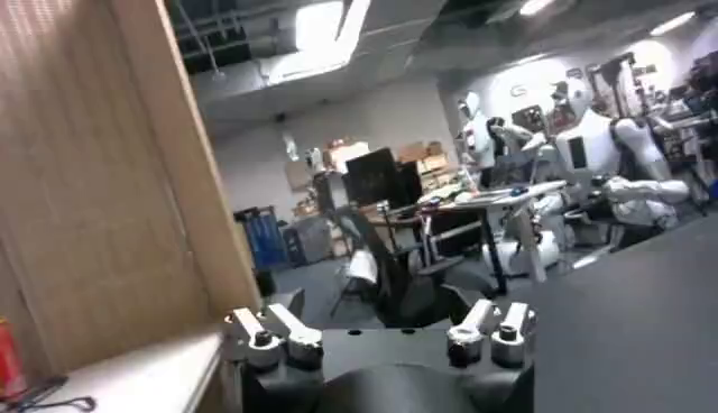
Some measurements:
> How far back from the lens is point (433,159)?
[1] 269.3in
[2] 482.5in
[1] 269.3in
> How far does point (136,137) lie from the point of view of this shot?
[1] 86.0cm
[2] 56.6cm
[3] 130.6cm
[3] 130.6cm
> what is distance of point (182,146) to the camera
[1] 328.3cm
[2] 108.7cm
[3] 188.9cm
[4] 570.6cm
[2] 108.7cm
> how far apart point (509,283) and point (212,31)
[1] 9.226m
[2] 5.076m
[2] 5.076m
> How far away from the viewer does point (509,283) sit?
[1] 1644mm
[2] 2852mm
[2] 2852mm
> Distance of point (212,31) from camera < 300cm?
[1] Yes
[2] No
[2] No
